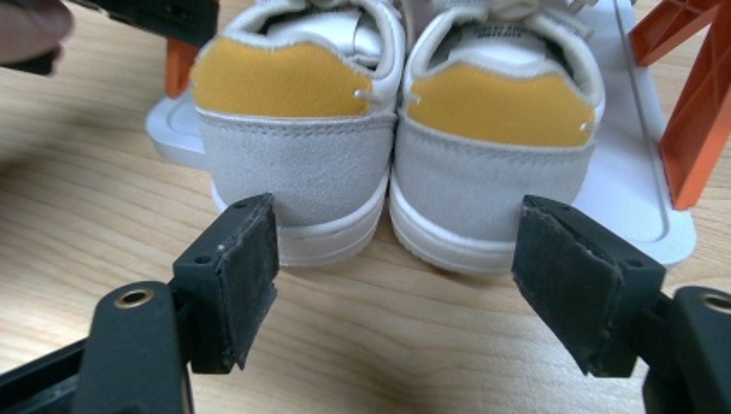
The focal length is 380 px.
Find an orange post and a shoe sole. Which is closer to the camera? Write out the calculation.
Orange post: at (699, 125), depth ≈ 14.7 cm
Shoe sole: at (471, 256), depth ≈ 10.6 cm
Compare the depths: 10.6 < 14.7
Answer: shoe sole
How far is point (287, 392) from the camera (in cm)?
11.8
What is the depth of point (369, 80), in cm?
9.0
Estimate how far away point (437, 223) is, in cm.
10.6
